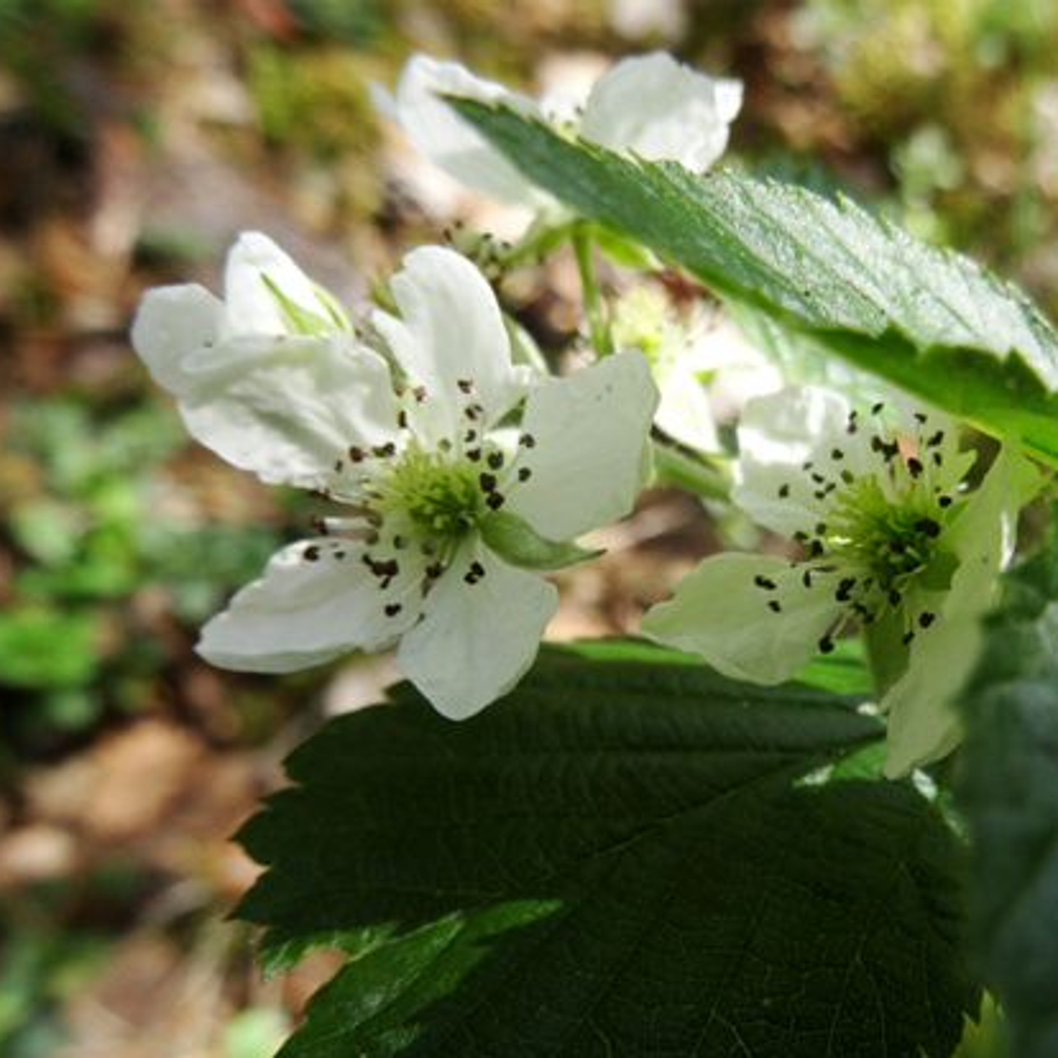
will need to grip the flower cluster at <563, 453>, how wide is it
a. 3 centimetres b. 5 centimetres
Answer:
b
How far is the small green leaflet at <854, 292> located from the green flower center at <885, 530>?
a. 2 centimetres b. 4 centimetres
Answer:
a
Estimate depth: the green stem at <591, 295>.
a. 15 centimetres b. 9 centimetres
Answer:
b
